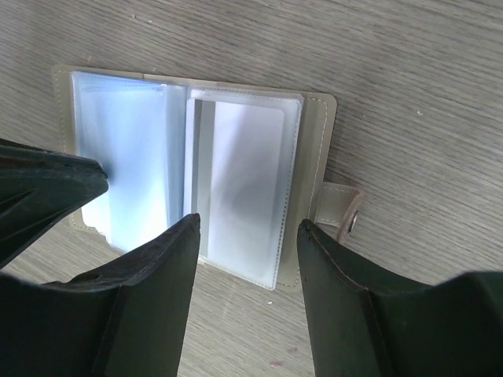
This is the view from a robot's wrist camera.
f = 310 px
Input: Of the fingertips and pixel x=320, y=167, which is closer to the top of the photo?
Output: Pixel x=320, y=167 is closer to the top edge than the fingertips.
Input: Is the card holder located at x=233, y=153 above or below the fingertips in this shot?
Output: In the shot, the card holder located at x=233, y=153 is above the fingertips.
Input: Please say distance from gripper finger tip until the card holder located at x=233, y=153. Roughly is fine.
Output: My estimate: 4 cm.
